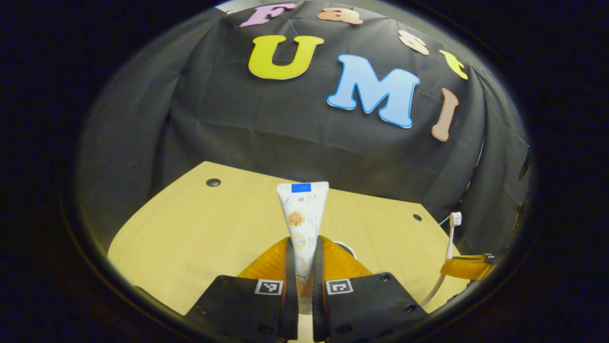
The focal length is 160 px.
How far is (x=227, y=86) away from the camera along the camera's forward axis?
537 millimetres

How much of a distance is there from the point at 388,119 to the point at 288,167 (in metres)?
0.522

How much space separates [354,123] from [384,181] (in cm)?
35.3

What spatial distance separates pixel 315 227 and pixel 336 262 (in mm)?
34

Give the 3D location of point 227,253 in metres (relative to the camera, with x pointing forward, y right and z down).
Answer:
(0.278, -0.177, 0.200)

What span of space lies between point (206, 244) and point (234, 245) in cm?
7.4

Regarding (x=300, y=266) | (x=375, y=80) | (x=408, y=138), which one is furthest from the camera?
(x=408, y=138)

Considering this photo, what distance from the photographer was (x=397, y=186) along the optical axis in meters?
0.686

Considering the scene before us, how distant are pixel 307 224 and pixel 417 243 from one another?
22.79 inches

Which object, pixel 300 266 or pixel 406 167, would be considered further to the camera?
pixel 406 167

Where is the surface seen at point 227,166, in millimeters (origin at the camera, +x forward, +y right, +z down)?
(672, -374, -57)

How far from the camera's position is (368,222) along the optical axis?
1.652ft

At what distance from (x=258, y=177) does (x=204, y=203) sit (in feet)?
0.913

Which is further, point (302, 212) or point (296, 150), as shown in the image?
point (296, 150)

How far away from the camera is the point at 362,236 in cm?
43.2

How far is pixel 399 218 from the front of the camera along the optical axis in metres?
0.549

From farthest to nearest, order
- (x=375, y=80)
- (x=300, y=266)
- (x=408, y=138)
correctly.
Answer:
(x=408, y=138) → (x=375, y=80) → (x=300, y=266)

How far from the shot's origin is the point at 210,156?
716mm

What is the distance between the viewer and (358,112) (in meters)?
0.556

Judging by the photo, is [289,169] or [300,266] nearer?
[300,266]

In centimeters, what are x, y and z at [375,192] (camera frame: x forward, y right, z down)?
(71.5, 36.1, 9.2)

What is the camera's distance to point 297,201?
0.349ft

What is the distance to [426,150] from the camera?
1.855 ft
